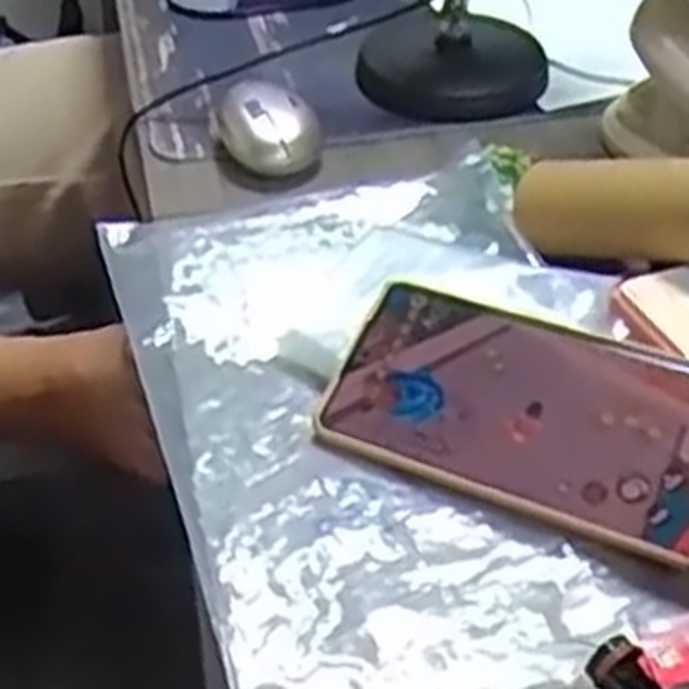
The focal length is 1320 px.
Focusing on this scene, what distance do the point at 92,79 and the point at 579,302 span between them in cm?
60.1

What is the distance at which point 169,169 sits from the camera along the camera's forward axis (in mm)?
705

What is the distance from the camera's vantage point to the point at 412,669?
0.441 metres

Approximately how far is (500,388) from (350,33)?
0.325m

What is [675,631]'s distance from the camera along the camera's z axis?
45.2cm

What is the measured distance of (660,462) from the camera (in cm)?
47.4

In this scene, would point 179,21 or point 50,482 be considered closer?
point 179,21

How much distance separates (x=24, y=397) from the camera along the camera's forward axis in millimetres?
810

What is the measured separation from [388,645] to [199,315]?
19.7cm

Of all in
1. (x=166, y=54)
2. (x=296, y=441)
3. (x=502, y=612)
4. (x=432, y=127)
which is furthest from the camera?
(x=166, y=54)

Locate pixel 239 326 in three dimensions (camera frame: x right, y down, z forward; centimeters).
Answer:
(-4.6, -0.8, 57.8)

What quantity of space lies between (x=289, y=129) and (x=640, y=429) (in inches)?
10.89

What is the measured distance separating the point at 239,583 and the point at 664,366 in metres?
0.175

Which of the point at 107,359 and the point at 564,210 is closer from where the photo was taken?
the point at 564,210

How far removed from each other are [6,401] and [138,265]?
0.240 m

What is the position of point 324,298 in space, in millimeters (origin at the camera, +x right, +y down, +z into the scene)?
(-9, -20, 570)

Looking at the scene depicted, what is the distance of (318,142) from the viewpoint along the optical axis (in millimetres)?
684

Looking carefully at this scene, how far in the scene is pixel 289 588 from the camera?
466 mm

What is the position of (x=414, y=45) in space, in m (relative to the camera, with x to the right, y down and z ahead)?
(0.040, -0.170, 0.744)

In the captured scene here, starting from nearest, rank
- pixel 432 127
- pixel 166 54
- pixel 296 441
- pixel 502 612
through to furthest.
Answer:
pixel 502 612 < pixel 296 441 < pixel 432 127 < pixel 166 54

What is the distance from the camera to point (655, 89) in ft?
2.207

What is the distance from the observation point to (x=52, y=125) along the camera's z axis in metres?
1.029
